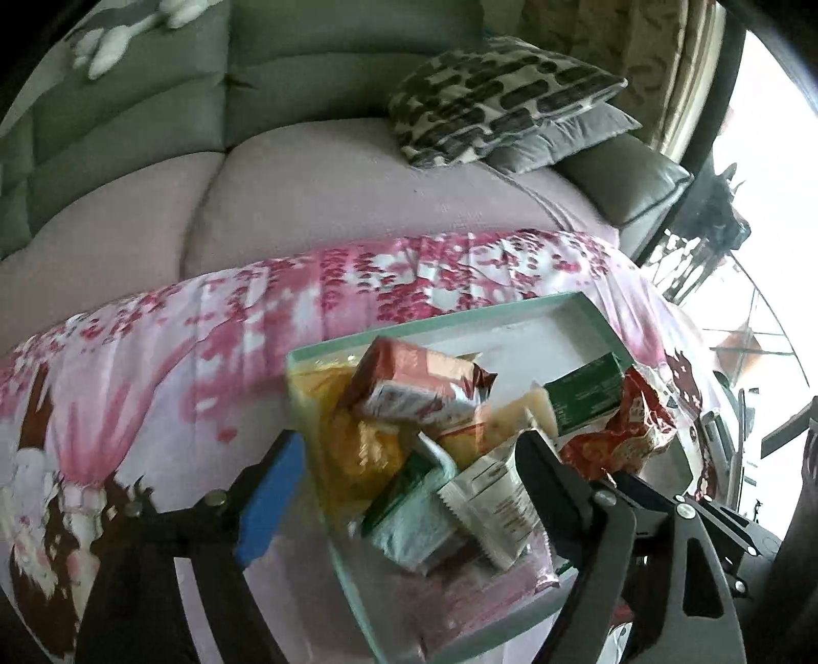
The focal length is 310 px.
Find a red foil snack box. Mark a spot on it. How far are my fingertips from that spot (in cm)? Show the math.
Where the fingertips would meet: at (407, 433), depth ≈ 13.1 cm
Red foil snack box: at (402, 381), depth ≈ 14.9 cm
Ahead = object depth − fingertip depth = 14.9 − 13.1 = 1.8 cm
Right of the fingertips ≈ -0.2 cm
Down from the fingertips ≈ -2.1 cm
Total distance = √(ahead² + right² + down²) = √(1.8² + (-0.2)² + (-2.1)²) = 2.8 cm
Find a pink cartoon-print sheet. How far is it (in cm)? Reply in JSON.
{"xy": [154, 395], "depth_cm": 20.2}
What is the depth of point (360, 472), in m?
0.160
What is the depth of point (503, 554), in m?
0.143
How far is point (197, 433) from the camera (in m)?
0.195
